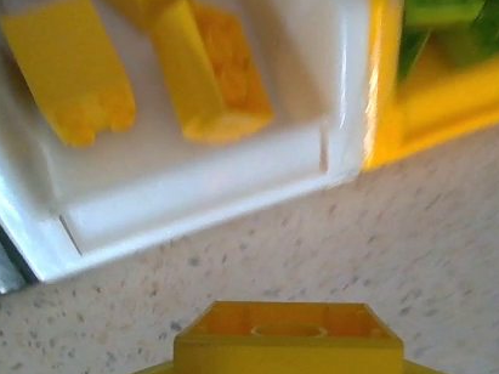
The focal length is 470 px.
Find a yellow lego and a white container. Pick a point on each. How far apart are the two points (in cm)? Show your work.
Yellow lego: pixel (66, 55), depth ≈ 16.3 cm
White container: pixel (77, 209), depth ≈ 14.5 cm
Offset across the image ≈ 5.5 cm
Depth offset = 16.3 − 14.5 = 1.8 cm
Distance = √(offset across the image² + depth offset²) = √(5.5² + 1.8²) = 5.8 cm
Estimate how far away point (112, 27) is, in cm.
20.1
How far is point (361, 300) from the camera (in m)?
0.20
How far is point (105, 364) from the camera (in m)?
0.18
